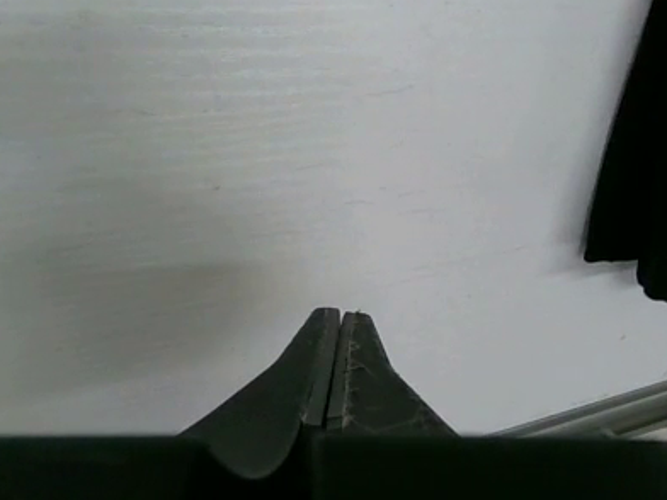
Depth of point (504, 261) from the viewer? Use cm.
It's about 23.3 cm away.
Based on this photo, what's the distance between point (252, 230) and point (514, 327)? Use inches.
Around 4.6 in.
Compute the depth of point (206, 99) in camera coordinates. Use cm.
I'd say 16.9 cm.
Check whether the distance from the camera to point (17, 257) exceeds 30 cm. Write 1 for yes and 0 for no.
0
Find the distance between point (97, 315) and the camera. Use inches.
7.4 in, roughly.
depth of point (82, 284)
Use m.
Looks like 0.183 m.
